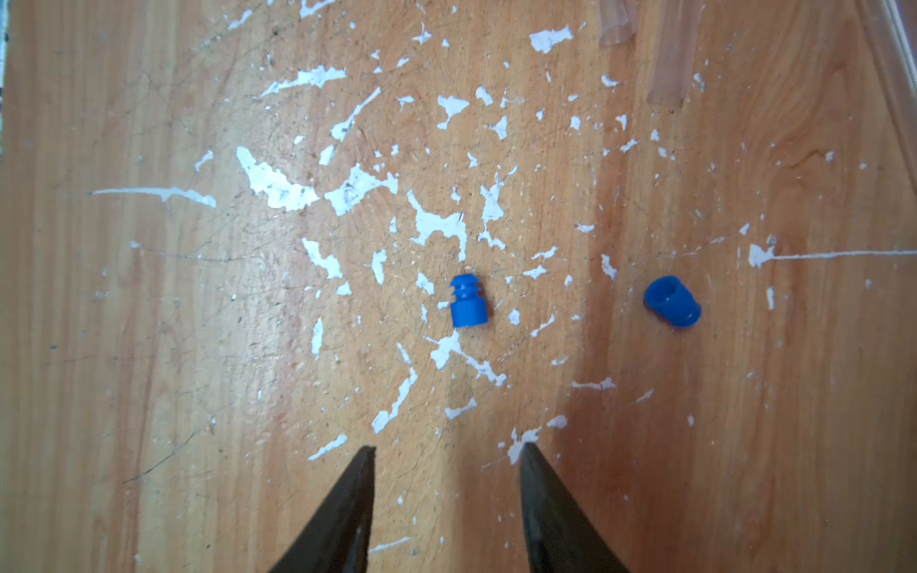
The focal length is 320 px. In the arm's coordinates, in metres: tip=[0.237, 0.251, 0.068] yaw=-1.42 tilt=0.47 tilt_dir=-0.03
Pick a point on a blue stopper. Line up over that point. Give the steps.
Blue stopper: pixel (666, 297)
Where the gripper would land: (440, 396)
Offset right in the picture ~ 0.099 m
Offset up in the picture ~ 0.045 m
Picture right, in the arm's axes = (cos(yaw), sin(yaw)) = (cos(-1.42), sin(-1.42)) = (0.150, -0.989)
Picture up, in the arm's axes = (-sin(yaw), cos(yaw)) = (0.989, 0.150)
Move = offset right * picture right + offset up * picture up = 0.099 * (0.150, -0.989) + 0.045 * (0.989, 0.150) = (0.059, -0.091) m
Target = tip + move = (0.237, 0.251) + (0.059, -0.091) = (0.296, 0.160) m
Distance to move = sqrt(0.059**2 + (-0.091)**2) = 0.108 m
Lined up to begin with (within 0.02 m)? 0.108 >= 0.02, so no
